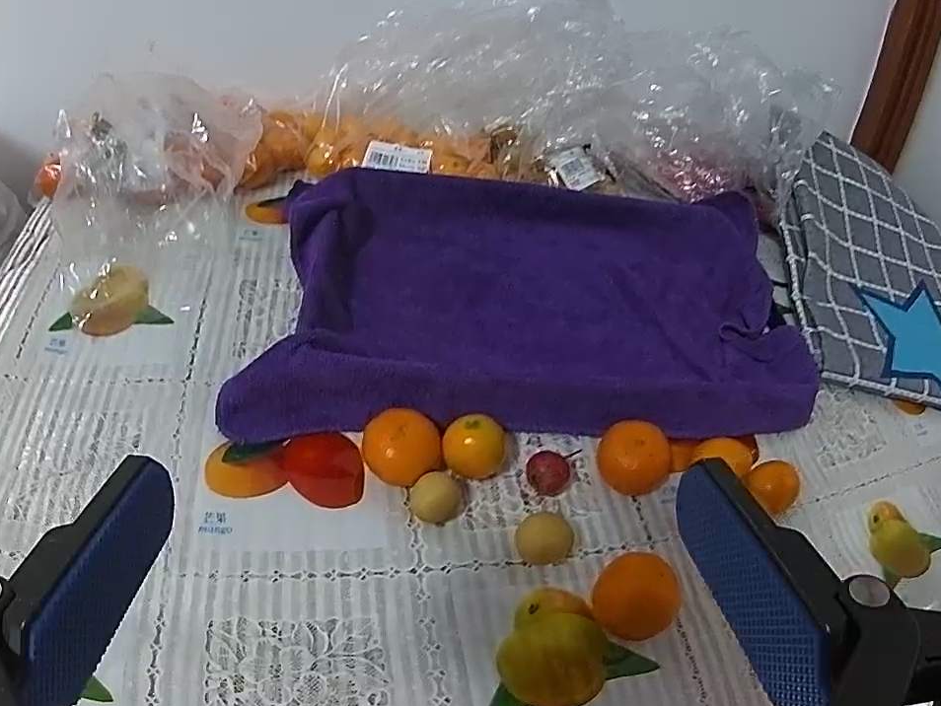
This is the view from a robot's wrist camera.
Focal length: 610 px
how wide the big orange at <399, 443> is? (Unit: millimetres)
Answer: 39 mm
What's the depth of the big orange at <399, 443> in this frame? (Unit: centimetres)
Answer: 29 cm
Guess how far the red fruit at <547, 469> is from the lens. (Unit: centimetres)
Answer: 30 cm
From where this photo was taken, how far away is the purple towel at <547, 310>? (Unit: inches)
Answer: 16 in
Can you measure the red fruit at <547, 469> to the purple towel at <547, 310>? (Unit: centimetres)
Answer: 14 cm
